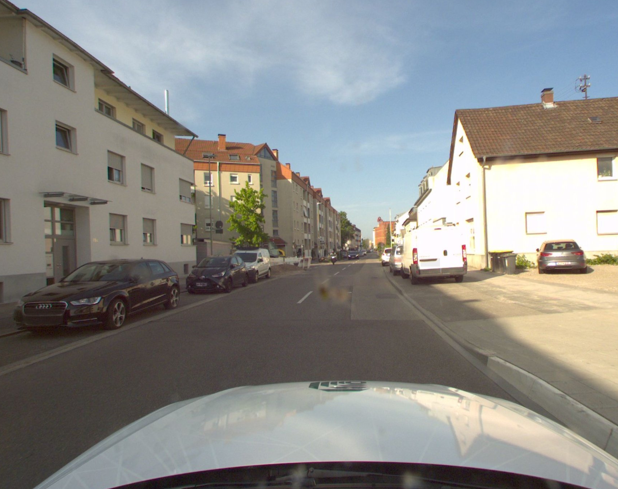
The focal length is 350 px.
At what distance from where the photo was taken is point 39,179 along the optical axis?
12.7 m

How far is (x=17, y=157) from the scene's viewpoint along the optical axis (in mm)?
11995

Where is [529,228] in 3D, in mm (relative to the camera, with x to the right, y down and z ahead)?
(11969, -836, 18120)

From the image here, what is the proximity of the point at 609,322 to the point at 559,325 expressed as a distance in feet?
2.82

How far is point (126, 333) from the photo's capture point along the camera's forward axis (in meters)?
6.95

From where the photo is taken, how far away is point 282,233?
2012 inches

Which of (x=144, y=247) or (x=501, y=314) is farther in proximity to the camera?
(x=144, y=247)

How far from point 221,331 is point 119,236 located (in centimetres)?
1275

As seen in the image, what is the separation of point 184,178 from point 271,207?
27.6 m

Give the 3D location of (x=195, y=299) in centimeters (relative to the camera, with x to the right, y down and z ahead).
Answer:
(-370, 181, 1191)

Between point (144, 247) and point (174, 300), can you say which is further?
point (144, 247)

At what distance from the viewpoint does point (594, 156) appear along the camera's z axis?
56.8 feet

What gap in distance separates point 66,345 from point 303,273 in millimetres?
18640

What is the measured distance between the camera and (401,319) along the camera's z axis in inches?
295

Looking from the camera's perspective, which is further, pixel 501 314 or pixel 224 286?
pixel 224 286

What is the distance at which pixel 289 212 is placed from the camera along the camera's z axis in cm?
5094

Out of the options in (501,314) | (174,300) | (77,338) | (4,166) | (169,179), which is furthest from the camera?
(169,179)

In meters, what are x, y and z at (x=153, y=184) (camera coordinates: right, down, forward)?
(-8.24, -3.19, 19.55)

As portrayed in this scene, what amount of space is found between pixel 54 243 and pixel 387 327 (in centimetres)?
1332

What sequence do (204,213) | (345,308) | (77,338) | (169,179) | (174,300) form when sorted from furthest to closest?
(204,213)
(169,179)
(174,300)
(345,308)
(77,338)

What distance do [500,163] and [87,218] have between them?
1985cm

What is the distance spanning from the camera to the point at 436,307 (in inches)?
347

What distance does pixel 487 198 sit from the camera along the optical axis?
1842 centimetres
